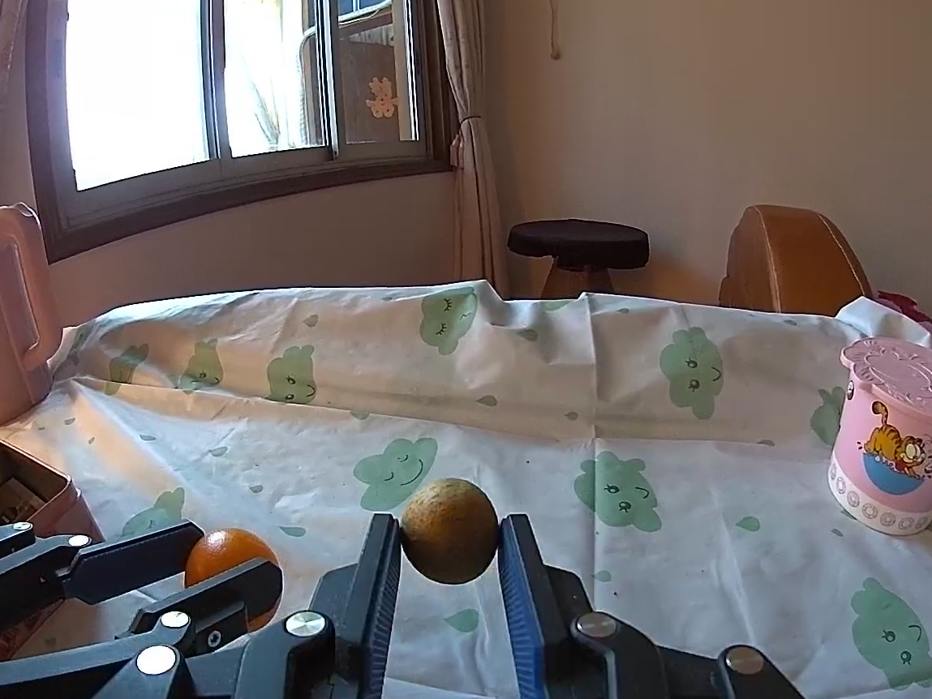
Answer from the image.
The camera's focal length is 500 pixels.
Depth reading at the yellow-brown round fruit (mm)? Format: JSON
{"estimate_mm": 114}
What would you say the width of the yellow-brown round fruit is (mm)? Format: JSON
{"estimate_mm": 24}
